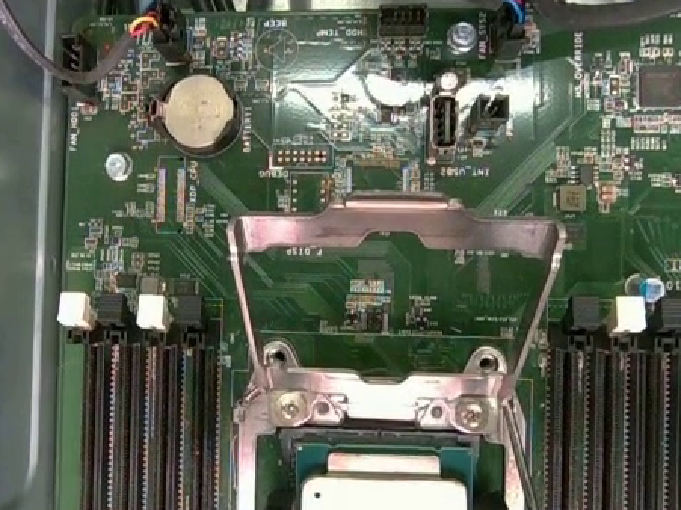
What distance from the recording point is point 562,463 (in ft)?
0.50

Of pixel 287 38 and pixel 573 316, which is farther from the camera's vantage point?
pixel 287 38

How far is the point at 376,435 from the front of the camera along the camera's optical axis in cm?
15.5

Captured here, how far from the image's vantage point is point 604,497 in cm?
15.1

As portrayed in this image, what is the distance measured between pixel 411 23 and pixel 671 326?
0.10 m

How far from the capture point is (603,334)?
0.15 m

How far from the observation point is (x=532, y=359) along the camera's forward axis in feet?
0.52

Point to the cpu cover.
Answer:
(390, 228)

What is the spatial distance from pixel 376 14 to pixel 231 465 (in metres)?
0.13

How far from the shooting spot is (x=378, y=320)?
160 millimetres

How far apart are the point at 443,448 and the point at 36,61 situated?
0.463 feet

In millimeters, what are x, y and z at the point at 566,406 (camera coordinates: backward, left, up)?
(-154, -58, -39)

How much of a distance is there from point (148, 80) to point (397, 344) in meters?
0.10

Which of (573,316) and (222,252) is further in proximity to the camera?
(222,252)

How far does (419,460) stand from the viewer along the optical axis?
0.497ft

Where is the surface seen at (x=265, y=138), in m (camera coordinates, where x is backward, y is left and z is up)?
(-0.166, 0.021, 0.032)

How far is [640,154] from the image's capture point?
160 millimetres
